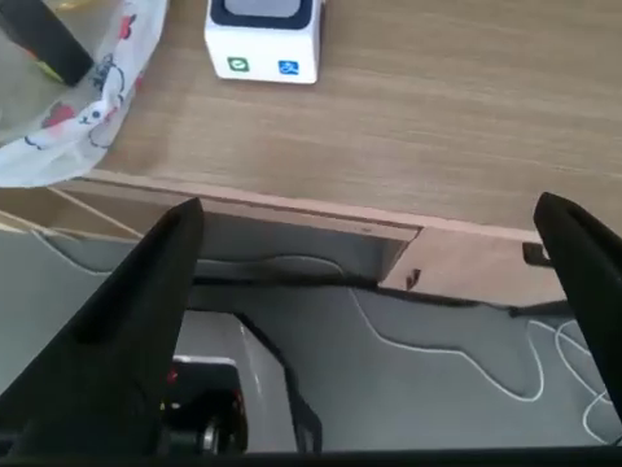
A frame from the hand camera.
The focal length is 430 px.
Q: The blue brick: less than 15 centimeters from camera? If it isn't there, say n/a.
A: n/a
Q: Estimate the real-world distance between point (297, 127) and point (491, 392). Roughly is fine.
A: The 3D distance between point (297, 127) and point (491, 392) comes to 90 centimeters.
Q: How far off is the scanner located at (266, 38) from point (382, 112)? Roughly is fine. If it isn't there, say n/a.
A: Going straight from point (382, 112) to the scanner located at (266, 38) covers 12 centimeters.
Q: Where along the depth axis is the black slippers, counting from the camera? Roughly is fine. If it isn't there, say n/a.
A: n/a
